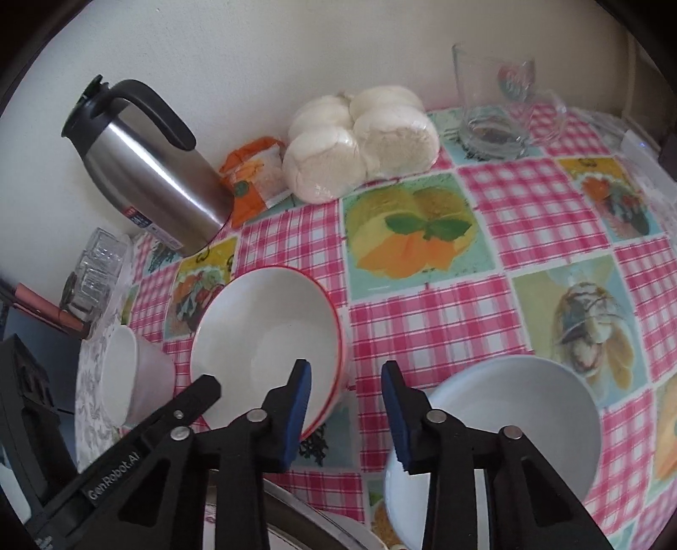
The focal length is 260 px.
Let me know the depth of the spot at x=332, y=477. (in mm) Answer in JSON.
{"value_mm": 153}
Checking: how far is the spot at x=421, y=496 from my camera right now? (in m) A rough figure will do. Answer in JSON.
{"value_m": 0.10}
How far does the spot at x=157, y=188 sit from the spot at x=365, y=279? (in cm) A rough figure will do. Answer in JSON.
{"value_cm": 25}
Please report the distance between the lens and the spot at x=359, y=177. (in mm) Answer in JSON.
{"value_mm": 225}
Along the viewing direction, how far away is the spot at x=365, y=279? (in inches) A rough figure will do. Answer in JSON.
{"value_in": 8}
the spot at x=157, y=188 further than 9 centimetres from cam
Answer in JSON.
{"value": true}
